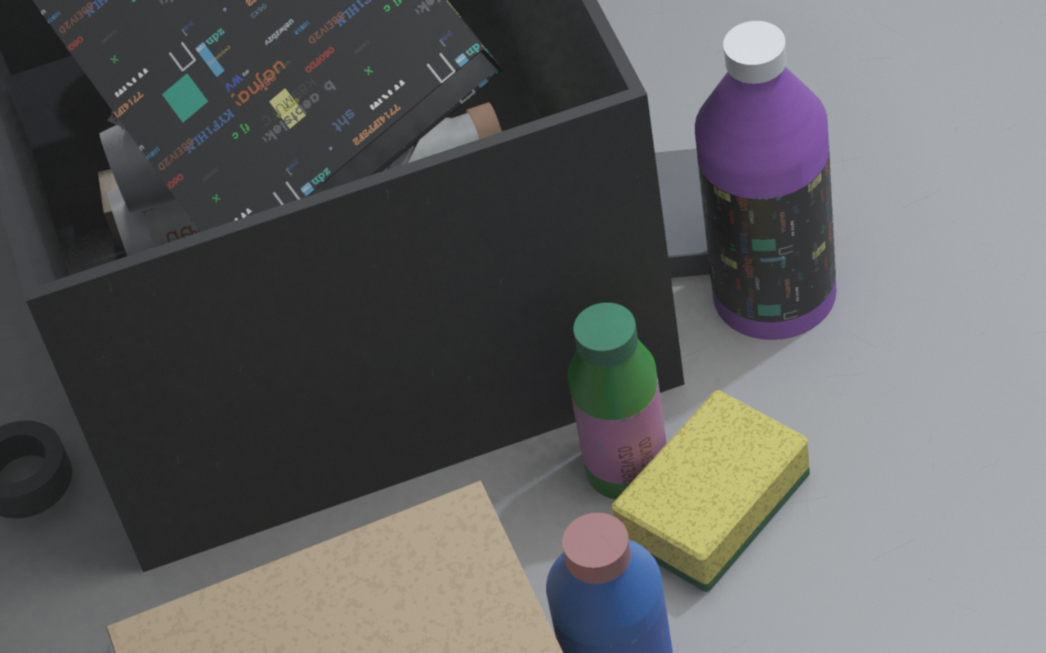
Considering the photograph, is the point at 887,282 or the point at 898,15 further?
the point at 898,15

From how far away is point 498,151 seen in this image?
46.63 inches

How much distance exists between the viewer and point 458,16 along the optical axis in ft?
4.049

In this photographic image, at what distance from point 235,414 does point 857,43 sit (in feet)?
1.527

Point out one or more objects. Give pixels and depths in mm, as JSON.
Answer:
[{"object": "sponge", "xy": [712, 489], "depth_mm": 1274}]

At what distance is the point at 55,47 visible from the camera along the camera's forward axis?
1568mm

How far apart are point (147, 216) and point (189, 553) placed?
0.626ft

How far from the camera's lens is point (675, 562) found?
1270 mm

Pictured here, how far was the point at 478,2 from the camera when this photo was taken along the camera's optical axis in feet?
5.118

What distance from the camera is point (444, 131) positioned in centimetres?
142.4

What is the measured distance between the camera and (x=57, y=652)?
1.299m

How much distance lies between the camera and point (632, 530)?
1.278m

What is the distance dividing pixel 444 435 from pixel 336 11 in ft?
0.747

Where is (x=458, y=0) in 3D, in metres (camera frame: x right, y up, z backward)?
(-0.040, 0.199, -1.564)

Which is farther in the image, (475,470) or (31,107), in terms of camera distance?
(31,107)

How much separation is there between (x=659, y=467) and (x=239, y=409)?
0.212 m

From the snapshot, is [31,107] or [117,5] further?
[31,107]

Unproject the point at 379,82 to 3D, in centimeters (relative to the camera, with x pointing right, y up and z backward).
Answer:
(-6.9, 11.8, -123.7)
